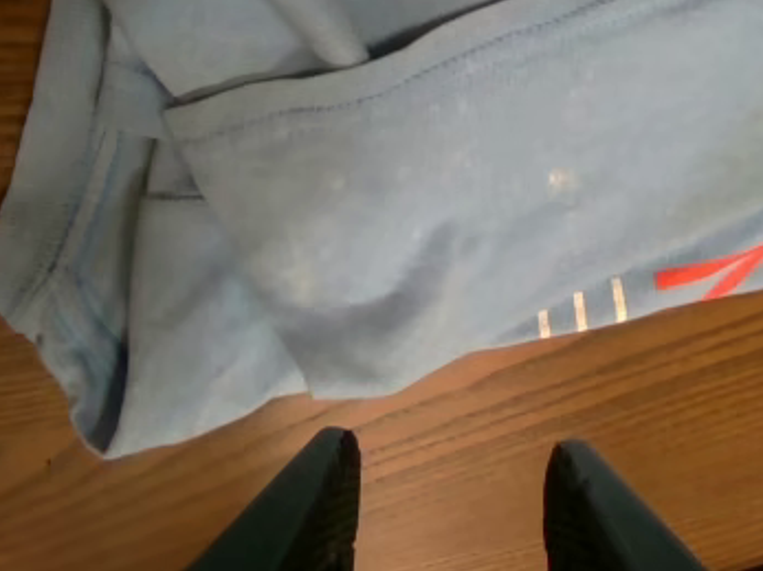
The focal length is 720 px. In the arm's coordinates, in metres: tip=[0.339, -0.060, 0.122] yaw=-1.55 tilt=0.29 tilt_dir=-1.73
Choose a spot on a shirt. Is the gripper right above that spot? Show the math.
Shirt: pixel (500, 146)
Spot straight below the gripper: (331, 123)
Offset right in the image ≈ 0.046 m
Offset up in the image ≈ -0.007 m
Image right, in the arm's axes = (cos(yaw), sin(yaw)) = (cos(-1.55), sin(-1.55)) = (0.021, -1.000)
Image up, in the arm's axes = (-sin(yaw), cos(yaw)) = (1.000, 0.021)
Move = offset right × image right + offset up × image up = 0.046 × (0.021, -1.000) + (-0.007) × (1.000, 0.021) = (-0.006, -0.046) m
Target = tip + move = (0.339, -0.060) + (-0.006, -0.046) = (0.333, -0.106) m
Length of the move = √((-0.006)² + (-0.046)²) = 0.046 m
Lined up (within 0.02 m)? 0.046 ≥ 0.02, so no
